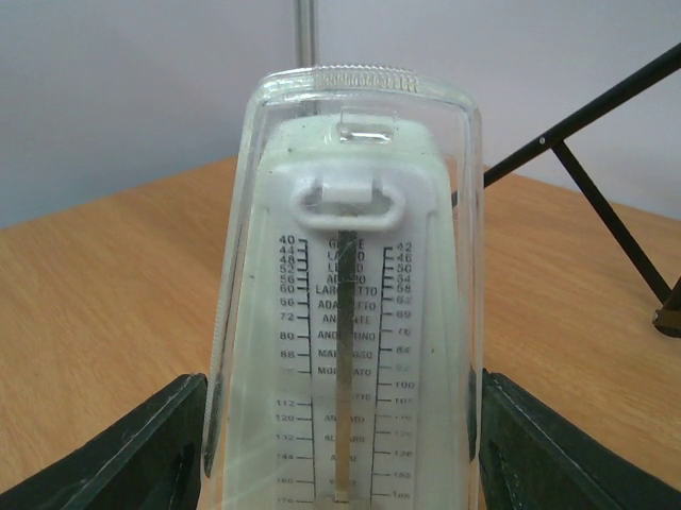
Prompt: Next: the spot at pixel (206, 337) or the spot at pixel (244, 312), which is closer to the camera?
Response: the spot at pixel (244, 312)

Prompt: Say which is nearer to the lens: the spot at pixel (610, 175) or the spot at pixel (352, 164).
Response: the spot at pixel (352, 164)

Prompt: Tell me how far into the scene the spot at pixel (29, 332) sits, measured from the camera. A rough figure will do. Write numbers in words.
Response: thirty-one centimetres

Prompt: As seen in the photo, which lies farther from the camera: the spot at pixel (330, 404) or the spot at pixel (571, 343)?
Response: the spot at pixel (571, 343)

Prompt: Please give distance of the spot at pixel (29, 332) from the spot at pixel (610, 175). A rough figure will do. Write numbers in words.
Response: sixty centimetres

